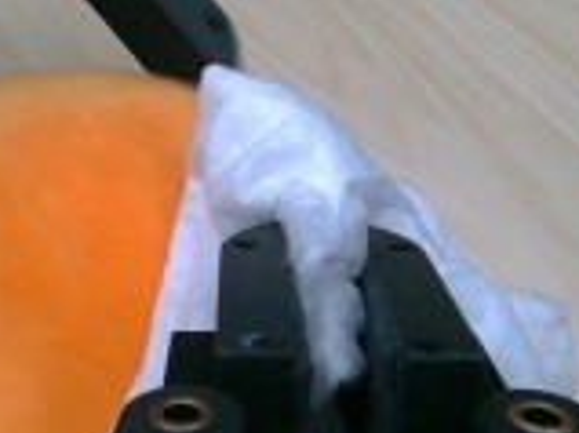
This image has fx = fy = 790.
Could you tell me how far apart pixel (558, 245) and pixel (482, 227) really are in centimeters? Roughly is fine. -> Around 2 cm.
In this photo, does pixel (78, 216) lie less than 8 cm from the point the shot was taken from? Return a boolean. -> False
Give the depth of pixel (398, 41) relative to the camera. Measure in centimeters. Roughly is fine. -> Around 31 cm.
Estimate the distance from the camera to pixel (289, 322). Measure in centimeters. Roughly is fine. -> Around 8 cm.
